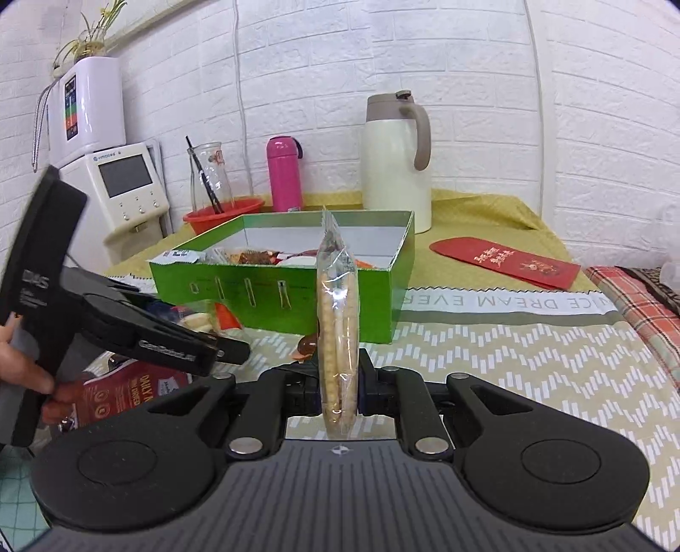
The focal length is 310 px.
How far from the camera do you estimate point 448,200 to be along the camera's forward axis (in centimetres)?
61.3

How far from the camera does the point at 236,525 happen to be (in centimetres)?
3.5

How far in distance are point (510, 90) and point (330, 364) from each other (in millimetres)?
679

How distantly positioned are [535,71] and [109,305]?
0.768 meters

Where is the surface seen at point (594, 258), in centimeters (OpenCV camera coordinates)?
(60.6, -4.2, 57.8)

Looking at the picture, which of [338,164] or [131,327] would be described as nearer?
[131,327]

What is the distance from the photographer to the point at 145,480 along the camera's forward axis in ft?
0.129

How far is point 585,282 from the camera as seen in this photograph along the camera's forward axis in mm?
321

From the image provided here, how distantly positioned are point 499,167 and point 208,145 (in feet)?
1.984

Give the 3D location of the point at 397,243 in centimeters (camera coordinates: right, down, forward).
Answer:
(8.0, -4.5, 44.4)

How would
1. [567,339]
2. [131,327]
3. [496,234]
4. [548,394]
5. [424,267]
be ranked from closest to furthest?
[131,327] → [548,394] → [567,339] → [424,267] → [496,234]

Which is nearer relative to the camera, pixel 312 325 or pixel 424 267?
pixel 312 325

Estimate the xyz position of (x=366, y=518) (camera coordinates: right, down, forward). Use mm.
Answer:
(4, 38, 38)

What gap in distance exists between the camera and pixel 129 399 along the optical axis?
0.185m

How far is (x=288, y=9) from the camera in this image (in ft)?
1.744

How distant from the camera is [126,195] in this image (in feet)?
2.171

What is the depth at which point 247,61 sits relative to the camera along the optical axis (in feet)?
1.995

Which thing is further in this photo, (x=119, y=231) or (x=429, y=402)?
(x=119, y=231)

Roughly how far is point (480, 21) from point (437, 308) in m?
0.612

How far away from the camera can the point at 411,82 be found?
0.555 metres

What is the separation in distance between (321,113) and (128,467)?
707 mm

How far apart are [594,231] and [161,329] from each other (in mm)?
808

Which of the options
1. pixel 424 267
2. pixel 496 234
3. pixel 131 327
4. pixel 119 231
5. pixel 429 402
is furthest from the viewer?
pixel 119 231
